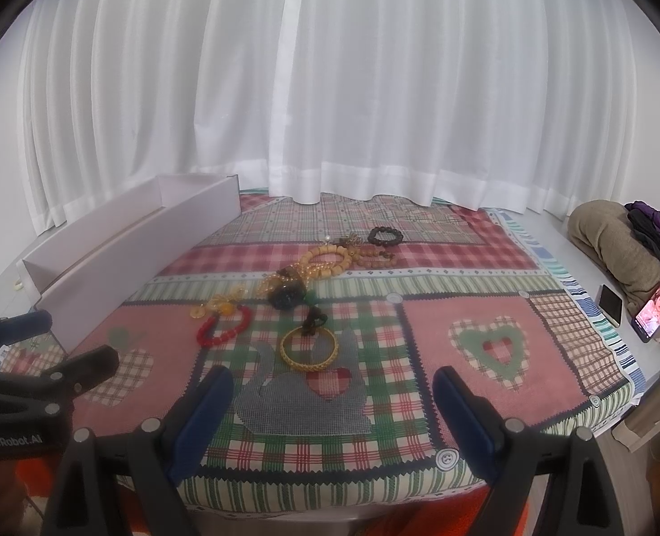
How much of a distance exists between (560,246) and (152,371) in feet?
3.108

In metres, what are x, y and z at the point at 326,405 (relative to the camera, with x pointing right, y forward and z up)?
(-0.003, 0.243, -0.132)

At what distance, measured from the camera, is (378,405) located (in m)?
0.244

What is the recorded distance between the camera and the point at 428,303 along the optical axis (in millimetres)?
370

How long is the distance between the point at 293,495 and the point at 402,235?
476mm

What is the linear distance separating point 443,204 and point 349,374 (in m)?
0.597

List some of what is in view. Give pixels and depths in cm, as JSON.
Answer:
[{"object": "box", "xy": [124, 243], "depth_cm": 34.4}]

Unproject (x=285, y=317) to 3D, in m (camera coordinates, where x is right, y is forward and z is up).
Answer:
(-0.057, 0.348, -0.063)

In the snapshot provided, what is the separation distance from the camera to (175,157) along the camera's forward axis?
0.653m

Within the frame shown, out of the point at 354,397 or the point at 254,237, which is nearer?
the point at 354,397

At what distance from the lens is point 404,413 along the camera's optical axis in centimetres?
23.4

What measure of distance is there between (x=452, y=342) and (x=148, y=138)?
35.25 inches

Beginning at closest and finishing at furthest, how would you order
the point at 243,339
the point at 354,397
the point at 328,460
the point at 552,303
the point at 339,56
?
the point at 328,460 → the point at 354,397 → the point at 243,339 → the point at 552,303 → the point at 339,56

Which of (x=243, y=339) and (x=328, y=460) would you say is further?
(x=243, y=339)

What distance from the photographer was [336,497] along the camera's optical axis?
0.165 meters

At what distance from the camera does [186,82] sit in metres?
0.542

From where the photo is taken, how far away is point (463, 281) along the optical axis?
0.421 metres

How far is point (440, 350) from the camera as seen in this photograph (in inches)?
11.83
